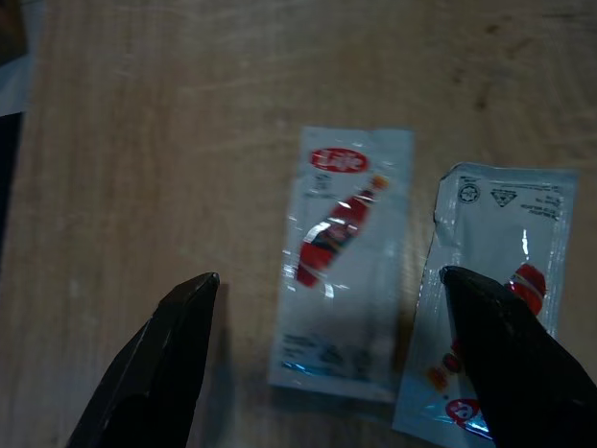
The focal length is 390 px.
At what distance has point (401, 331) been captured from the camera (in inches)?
4.58

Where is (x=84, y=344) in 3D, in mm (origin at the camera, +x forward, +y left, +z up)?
(139, 77, -43)

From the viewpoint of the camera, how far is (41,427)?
0.134 metres

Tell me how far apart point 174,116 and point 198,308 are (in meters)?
0.098

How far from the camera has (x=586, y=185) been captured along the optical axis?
120mm

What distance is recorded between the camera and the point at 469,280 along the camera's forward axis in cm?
9.5

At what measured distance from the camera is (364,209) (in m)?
0.130

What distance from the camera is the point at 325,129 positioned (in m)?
0.143

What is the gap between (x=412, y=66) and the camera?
5.71 inches

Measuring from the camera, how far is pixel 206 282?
101mm

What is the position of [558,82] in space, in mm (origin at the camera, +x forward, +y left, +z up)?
(133, -89, 49)

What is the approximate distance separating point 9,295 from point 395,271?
14.7 cm

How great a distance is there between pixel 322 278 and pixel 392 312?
0.078ft

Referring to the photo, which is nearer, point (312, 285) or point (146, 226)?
point (312, 285)

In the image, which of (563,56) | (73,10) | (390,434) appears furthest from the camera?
(73,10)

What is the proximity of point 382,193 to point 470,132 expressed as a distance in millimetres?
38

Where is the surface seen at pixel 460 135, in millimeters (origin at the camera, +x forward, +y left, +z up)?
(134, -56, 30)

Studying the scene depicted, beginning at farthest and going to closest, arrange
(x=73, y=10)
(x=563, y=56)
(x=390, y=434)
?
(x=73, y=10), (x=563, y=56), (x=390, y=434)

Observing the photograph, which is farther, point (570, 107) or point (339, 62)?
point (339, 62)

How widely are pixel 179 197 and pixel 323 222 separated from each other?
0.057 meters

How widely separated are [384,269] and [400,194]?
2.6cm

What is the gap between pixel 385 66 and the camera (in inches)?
5.80
